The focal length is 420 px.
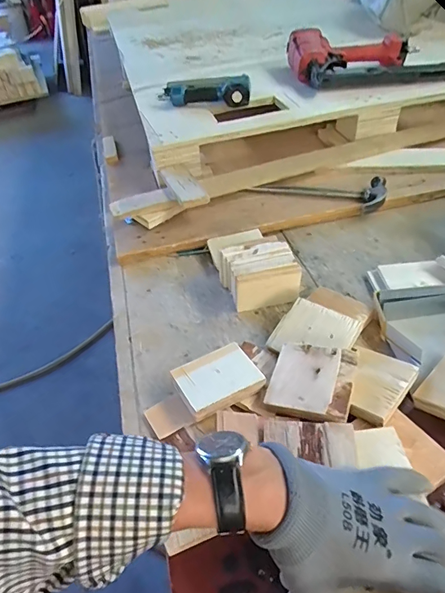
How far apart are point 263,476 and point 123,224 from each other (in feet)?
1.868

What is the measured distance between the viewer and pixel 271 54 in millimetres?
1191

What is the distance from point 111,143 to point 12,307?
0.874m

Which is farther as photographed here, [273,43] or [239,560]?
[273,43]

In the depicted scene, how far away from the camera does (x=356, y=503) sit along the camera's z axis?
31.0 cm

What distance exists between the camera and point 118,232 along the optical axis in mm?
755

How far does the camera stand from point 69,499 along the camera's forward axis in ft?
0.856

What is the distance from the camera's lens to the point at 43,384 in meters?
1.315

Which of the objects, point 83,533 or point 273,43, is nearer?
point 83,533

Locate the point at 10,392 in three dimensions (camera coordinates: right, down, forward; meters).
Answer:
(-0.677, 0.306, 1.280)

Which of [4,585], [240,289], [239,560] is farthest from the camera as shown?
[240,289]

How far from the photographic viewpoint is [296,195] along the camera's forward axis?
30.28 inches

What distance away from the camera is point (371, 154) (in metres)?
0.845

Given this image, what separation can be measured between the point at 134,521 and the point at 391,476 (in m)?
0.218

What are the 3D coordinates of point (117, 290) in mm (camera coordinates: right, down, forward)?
(-168, -9, 655)

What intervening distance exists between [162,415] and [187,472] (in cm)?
19.6

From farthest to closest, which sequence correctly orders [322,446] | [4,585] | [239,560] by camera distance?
1. [322,446]
2. [239,560]
3. [4,585]

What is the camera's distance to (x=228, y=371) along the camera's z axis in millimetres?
488

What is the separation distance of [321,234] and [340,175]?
17.1 cm

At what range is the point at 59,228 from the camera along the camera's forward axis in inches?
70.68

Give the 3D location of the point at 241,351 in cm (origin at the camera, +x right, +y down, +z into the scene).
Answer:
(2.2, 6.7, 50.8)

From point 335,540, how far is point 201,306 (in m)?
0.386

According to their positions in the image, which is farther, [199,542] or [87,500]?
[199,542]
